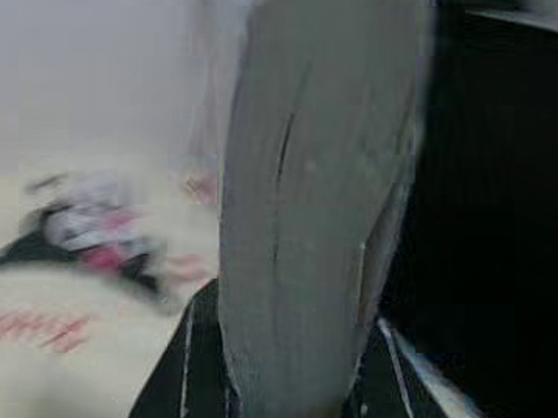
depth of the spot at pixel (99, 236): 79.3 centimetres
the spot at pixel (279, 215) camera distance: 6.5 centimetres
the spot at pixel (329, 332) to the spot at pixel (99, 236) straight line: 75.9 centimetres
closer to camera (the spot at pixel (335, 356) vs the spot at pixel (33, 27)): The spot at pixel (335, 356)
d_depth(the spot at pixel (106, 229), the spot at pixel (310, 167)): 74.2 centimetres
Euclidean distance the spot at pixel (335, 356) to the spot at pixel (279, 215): 1.9 centimetres
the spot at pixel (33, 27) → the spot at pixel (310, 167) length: 85.8 centimetres
